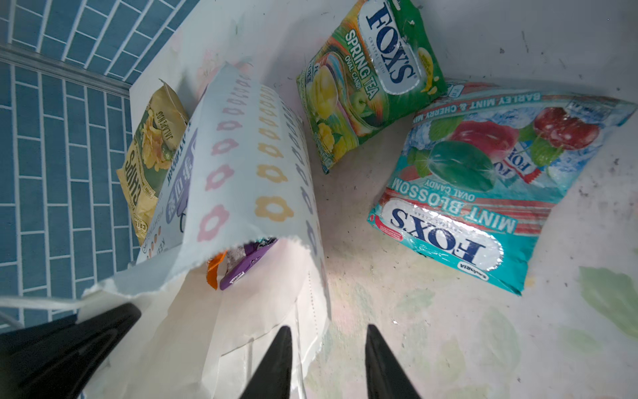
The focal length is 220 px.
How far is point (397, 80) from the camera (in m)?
0.20
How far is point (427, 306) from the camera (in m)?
0.23
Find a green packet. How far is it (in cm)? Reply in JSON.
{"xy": [371, 78], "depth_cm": 21.7}
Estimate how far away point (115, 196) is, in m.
0.68
